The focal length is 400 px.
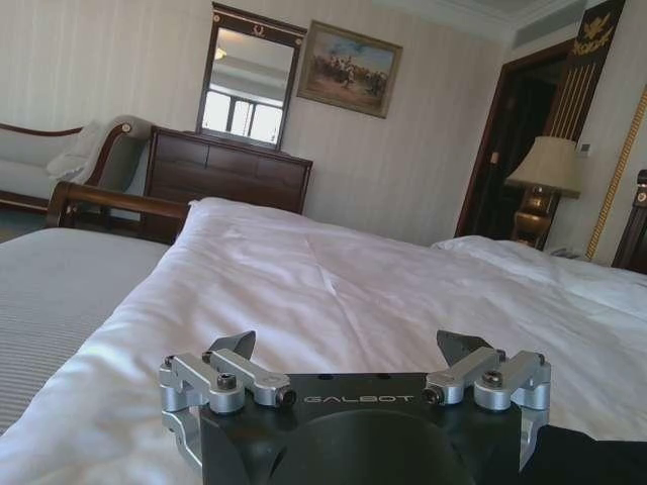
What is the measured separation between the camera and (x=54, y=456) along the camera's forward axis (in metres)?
0.237

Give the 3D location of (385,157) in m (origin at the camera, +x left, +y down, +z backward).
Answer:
(-0.534, -0.818, -3.585)

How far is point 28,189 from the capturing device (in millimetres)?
2486

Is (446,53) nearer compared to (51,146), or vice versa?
(51,146)

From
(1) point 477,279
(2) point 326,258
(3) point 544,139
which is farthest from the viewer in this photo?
(3) point 544,139

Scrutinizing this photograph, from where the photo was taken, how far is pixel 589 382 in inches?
22.39

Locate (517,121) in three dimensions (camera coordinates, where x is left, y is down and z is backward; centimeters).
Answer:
(-170.1, -112.8, -353.7)

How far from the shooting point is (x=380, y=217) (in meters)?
3.698

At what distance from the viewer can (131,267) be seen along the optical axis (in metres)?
1.109

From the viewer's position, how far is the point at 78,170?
259.0 cm

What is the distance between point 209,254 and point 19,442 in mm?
563

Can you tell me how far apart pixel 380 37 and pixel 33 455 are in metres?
3.706

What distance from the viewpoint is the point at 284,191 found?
118.69 inches

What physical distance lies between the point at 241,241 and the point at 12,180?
2376mm

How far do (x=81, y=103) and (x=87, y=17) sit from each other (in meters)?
0.622

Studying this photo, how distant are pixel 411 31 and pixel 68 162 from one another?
2.876 m

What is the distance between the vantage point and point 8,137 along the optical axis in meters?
2.916

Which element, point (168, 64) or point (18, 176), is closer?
point (18, 176)

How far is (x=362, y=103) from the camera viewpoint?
3434 millimetres

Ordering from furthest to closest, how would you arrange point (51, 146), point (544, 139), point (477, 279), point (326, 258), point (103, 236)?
point (51, 146) → point (544, 139) → point (103, 236) → point (477, 279) → point (326, 258)

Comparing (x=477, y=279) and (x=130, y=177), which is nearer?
(x=477, y=279)

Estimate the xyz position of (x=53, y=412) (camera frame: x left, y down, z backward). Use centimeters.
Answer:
(19.3, 11.7, -28.0)

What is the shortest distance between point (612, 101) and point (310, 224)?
7.206 feet
